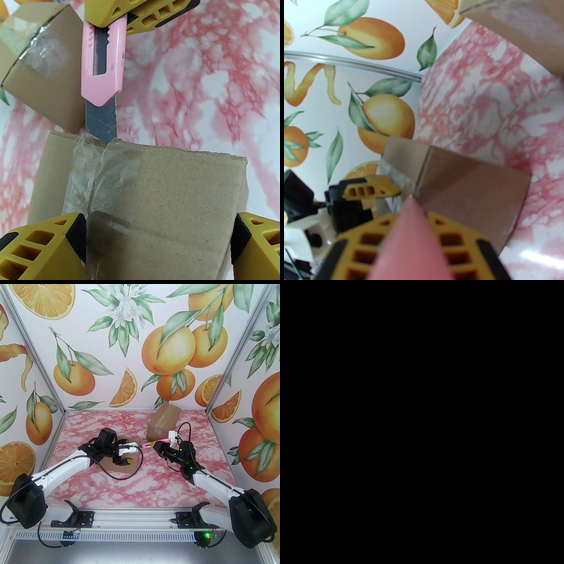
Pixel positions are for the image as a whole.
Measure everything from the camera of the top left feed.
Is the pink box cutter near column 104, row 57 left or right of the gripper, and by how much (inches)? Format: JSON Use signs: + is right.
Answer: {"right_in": -0.9}
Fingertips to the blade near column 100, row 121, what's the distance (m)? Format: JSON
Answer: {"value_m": 0.055}
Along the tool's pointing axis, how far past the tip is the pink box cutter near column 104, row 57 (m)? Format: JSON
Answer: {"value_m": 0.053}
